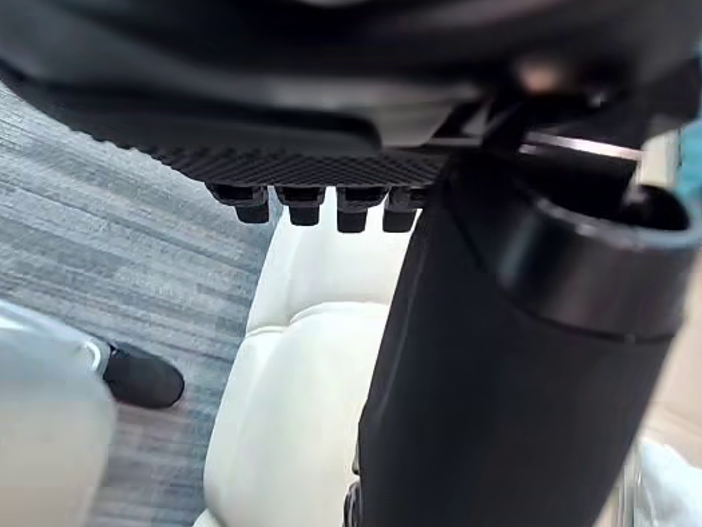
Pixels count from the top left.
From the camera, how far is pixel x=439, y=261 (cm)?
=> 6.2 cm
Not the pixel distance, the real one: how far is pixel x=440, y=242 from pixel x=34, y=206 (cm)?
=> 65.5 cm
Estimate the distance between the camera and pixel x=34, y=206. Answer in cm.
=> 53.4 cm
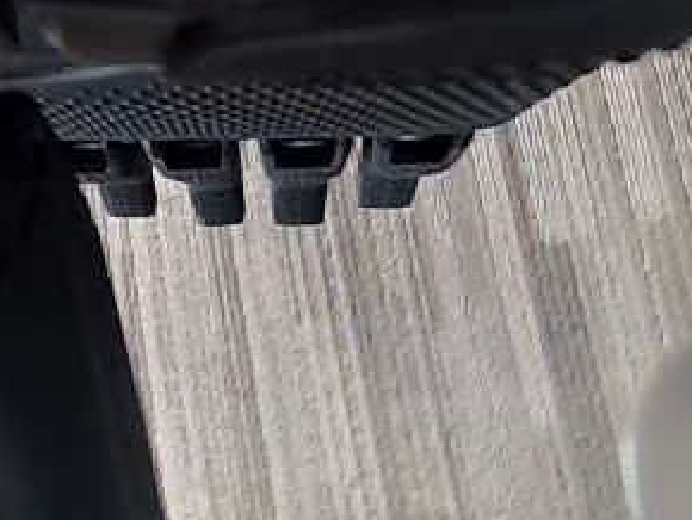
From the camera, how far is pixel x=645, y=161 (cm)?
=> 62.0 cm
Not the pixel distance, the real one: how far is pixel x=600, y=91 from pixel x=184, y=289 (cm)?
=> 38.4 cm
Estimate the distance between the camera and pixel x=65, y=180. Answer in cm.
=> 6.4 cm
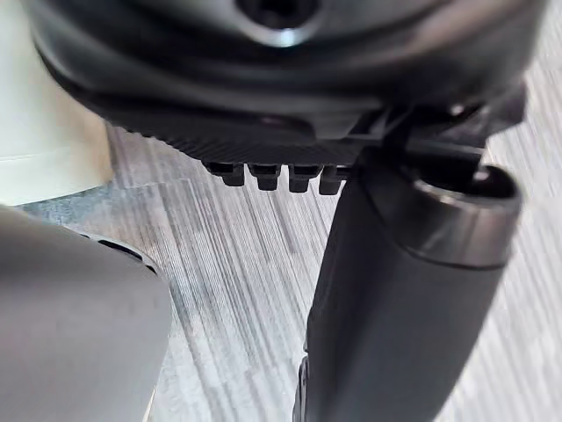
From the camera, how far is pixel x=104, y=304 (cm)?
=> 14.9 cm
Not the pixel distance, the real one: how far is pixel x=183, y=340 from pixel x=104, y=304 (cm)?
=> 47.5 cm
Estimate the distance between the camera and pixel x=172, y=400. Answer in cm.
=> 53.9 cm
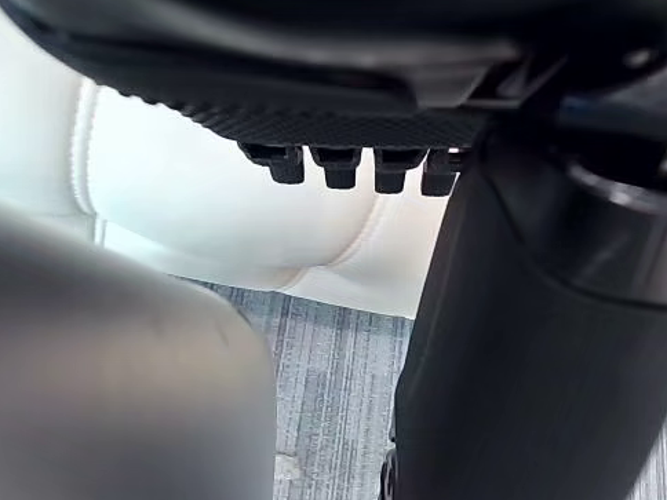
From the camera, how far is pixel x=347, y=124 (cm)?
=> 6.7 cm
Not the pixel distance, the real one: how far is pixel x=148, y=446 from pixel x=301, y=215 (cm)?
=> 18.7 cm
Estimate the distance between the camera and pixel x=301, y=215. Answer in cm.
=> 29.7 cm
